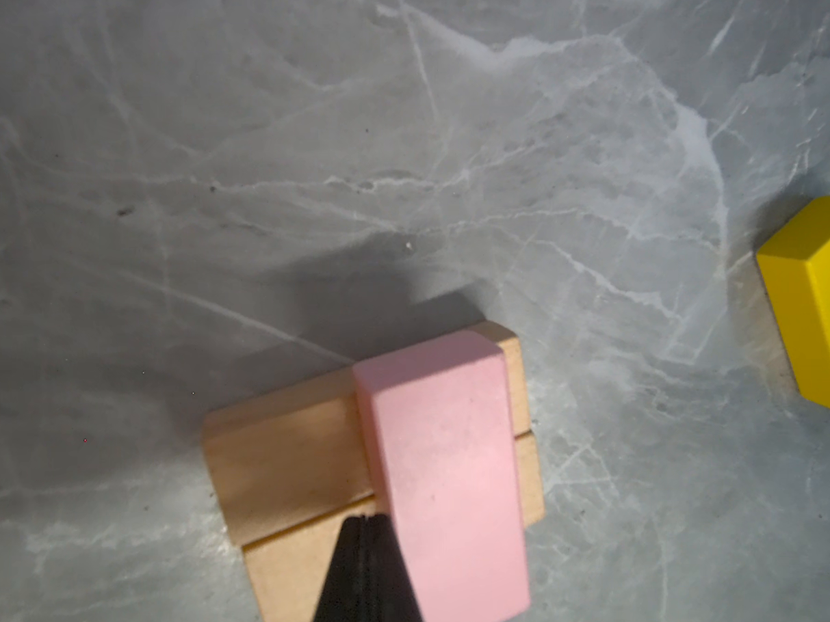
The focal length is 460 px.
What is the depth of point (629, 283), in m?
0.135
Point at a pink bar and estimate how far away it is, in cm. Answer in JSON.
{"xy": [432, 391], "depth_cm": 9.0}
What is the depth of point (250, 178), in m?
0.101
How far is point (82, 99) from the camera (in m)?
0.090
